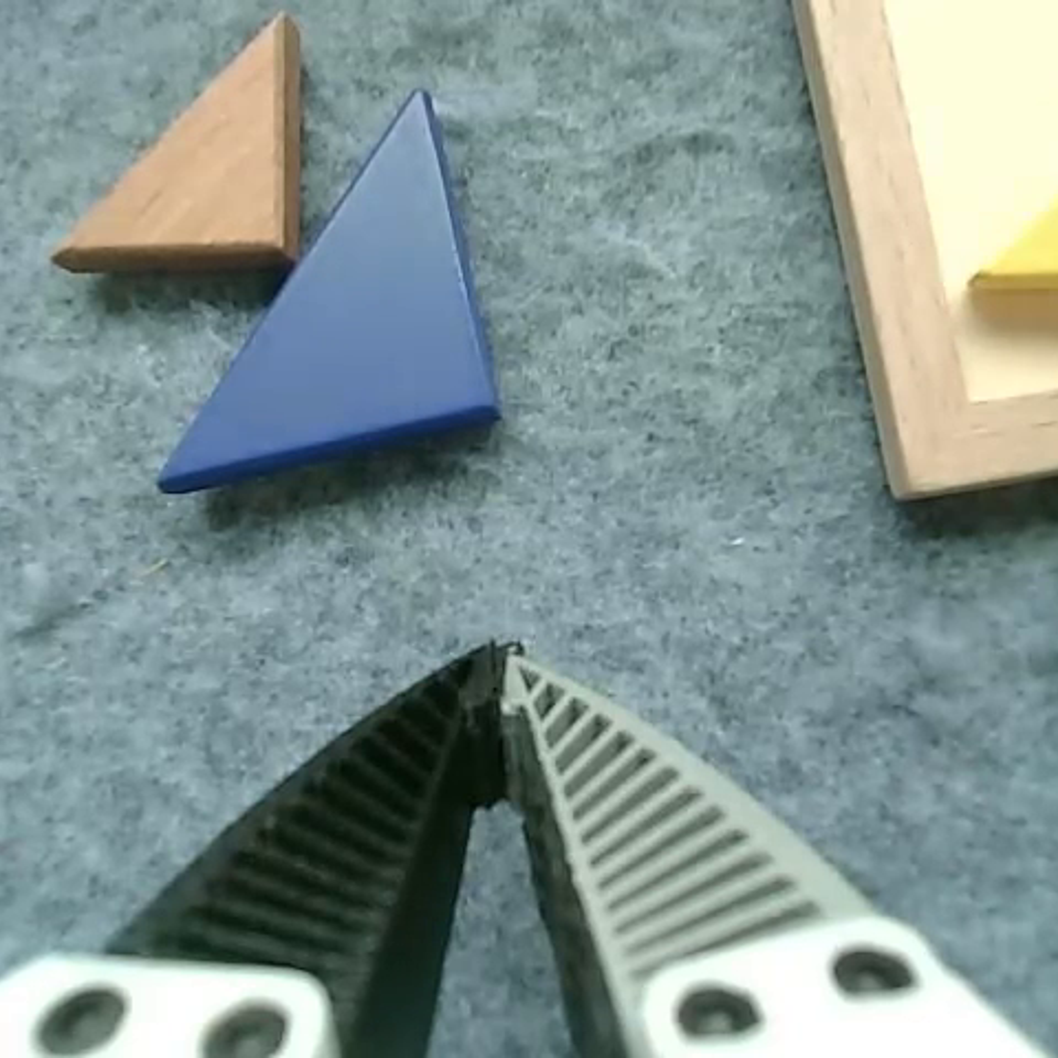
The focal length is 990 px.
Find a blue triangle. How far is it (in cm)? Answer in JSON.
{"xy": [362, 320], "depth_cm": 13.4}
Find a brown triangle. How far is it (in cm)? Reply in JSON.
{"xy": [208, 175], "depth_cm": 13.7}
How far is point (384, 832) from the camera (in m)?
0.095
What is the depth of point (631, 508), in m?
0.137
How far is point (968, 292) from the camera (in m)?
0.130
